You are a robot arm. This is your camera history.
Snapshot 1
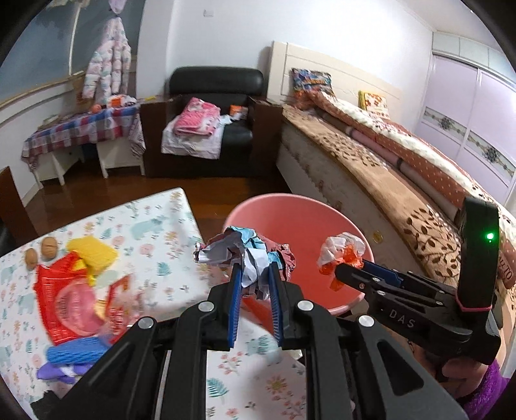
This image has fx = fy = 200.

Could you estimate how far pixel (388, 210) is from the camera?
Roughly 461 millimetres
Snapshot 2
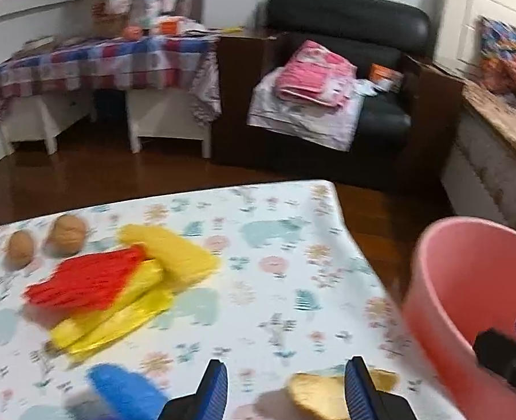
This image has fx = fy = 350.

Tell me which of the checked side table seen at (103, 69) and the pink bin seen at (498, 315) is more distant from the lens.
The checked side table
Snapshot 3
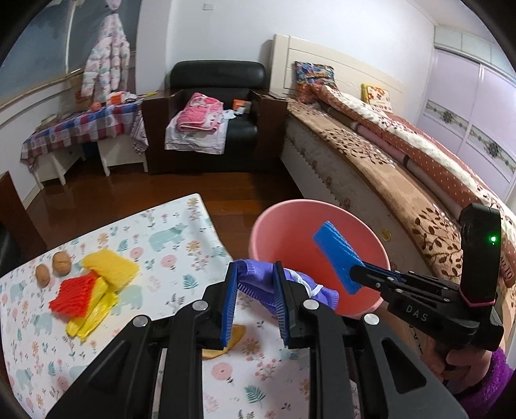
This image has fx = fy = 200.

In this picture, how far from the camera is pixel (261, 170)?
Roughly 1374 millimetres
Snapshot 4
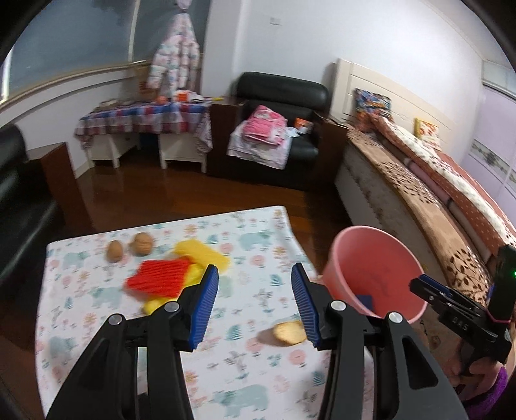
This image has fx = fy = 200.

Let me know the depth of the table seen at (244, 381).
Roughly 179 millimetres
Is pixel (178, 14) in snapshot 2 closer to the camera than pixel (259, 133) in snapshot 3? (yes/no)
No
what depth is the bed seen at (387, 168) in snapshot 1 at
Roughly 624 millimetres
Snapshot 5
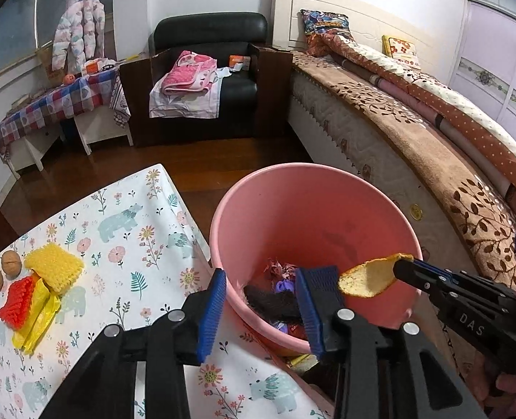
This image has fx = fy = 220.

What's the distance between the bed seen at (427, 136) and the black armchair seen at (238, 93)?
Roughly 899 millimetres
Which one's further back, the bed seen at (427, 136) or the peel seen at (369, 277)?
The bed
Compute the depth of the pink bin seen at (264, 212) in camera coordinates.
Roughly 293 millimetres
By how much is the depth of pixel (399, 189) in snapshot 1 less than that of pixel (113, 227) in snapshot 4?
447 millimetres
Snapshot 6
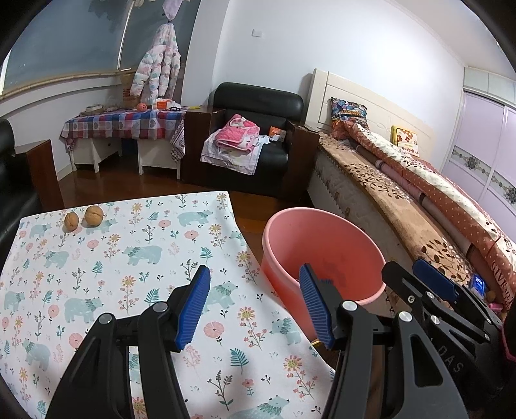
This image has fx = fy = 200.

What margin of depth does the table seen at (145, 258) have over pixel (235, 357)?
Roughly 84 millimetres
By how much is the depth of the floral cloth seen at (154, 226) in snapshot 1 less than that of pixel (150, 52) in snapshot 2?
966 millimetres
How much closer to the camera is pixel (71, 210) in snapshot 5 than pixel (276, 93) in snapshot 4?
1181 millimetres
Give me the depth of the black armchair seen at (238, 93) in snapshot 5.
Roughly 1042 millimetres
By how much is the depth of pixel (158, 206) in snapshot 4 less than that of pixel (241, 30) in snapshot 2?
285 millimetres
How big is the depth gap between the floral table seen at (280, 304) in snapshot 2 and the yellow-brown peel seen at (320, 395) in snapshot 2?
Roughly 82 millimetres
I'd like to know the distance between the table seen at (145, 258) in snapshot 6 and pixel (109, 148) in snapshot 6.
Roughly 1892 millimetres
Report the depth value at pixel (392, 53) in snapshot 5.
Roughly 1279 millimetres
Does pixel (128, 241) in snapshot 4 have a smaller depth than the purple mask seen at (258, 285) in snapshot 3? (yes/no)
No
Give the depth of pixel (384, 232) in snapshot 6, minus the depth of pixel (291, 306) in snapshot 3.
495 millimetres
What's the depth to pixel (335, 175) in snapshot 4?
Roughly 1314 millimetres
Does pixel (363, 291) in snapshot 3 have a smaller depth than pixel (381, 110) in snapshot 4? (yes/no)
Yes
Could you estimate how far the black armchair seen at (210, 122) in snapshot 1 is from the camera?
Roughly 1083 millimetres
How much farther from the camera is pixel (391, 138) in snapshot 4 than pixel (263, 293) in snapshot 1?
898 millimetres
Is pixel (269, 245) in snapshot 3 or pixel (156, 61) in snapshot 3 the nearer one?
Pixel (269, 245) in snapshot 3
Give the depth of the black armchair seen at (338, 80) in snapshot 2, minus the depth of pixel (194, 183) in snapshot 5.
200 millimetres
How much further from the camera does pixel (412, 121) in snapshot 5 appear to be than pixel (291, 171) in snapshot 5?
Roughly 249 millimetres
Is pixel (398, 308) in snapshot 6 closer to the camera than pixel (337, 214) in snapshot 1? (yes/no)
No
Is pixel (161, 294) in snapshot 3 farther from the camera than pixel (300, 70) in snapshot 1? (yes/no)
No
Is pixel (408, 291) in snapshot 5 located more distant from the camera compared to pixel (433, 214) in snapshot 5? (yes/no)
No
